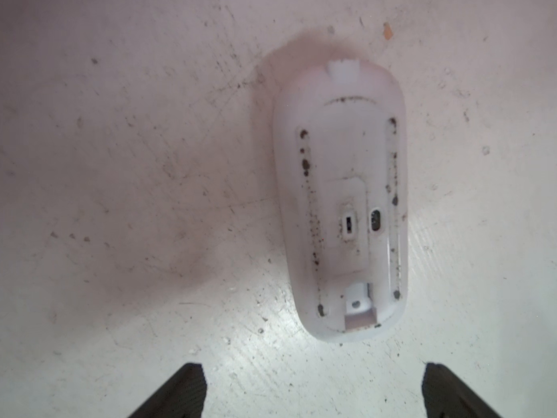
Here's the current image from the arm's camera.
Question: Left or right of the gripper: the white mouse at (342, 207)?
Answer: Pretty sure it's right.

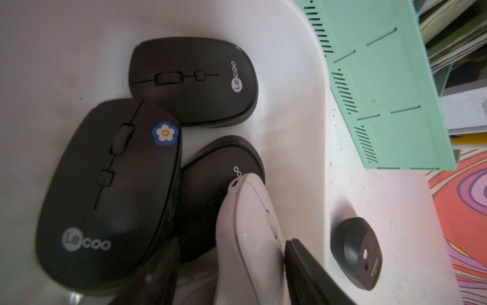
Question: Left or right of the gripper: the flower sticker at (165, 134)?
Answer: Pretty sure it's left.

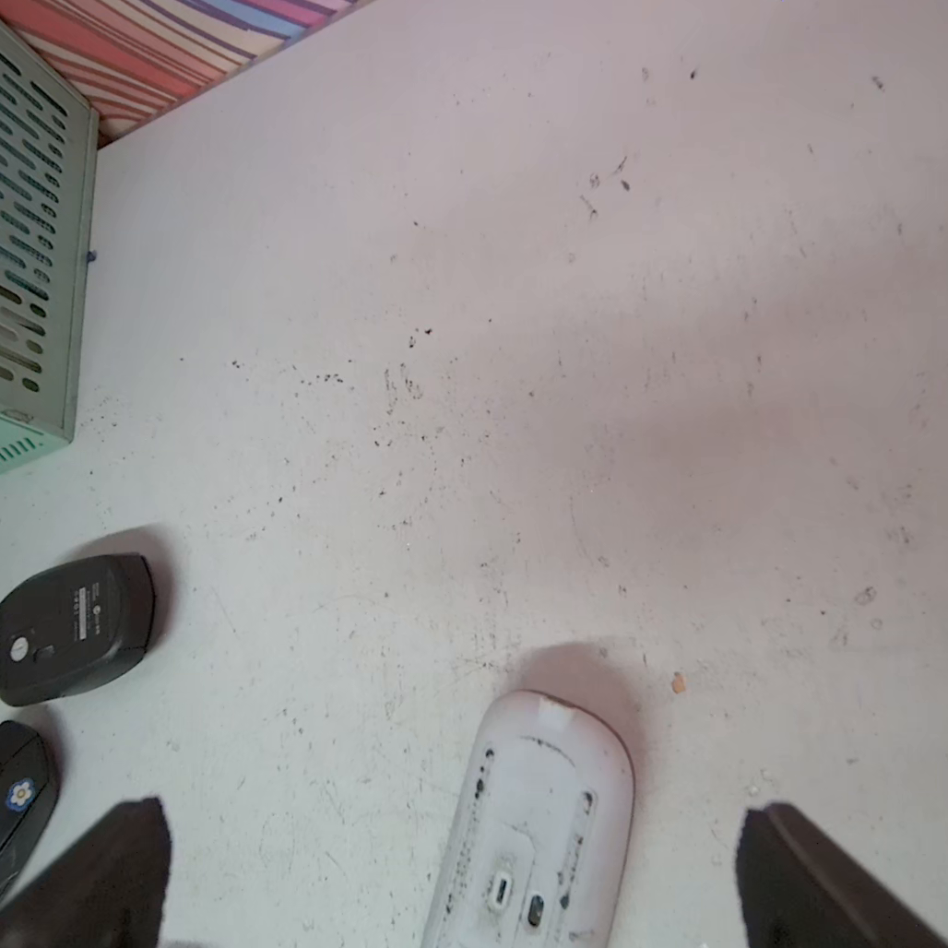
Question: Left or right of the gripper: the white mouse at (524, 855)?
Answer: Pretty sure it's right.

